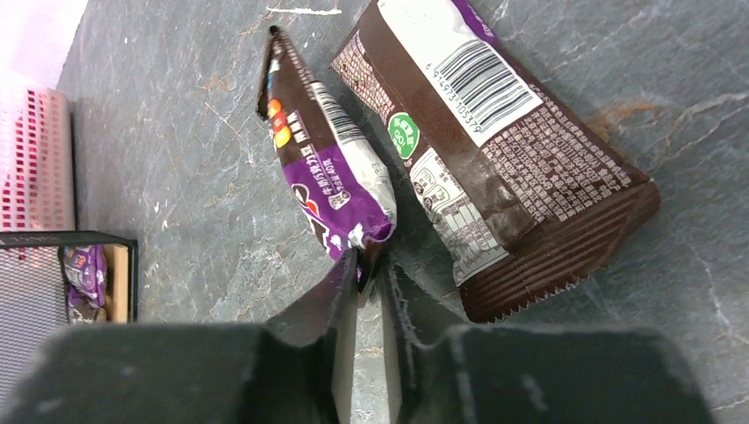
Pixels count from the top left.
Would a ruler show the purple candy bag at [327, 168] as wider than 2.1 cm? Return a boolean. true
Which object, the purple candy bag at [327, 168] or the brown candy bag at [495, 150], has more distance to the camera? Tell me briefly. The purple candy bag is more distant.
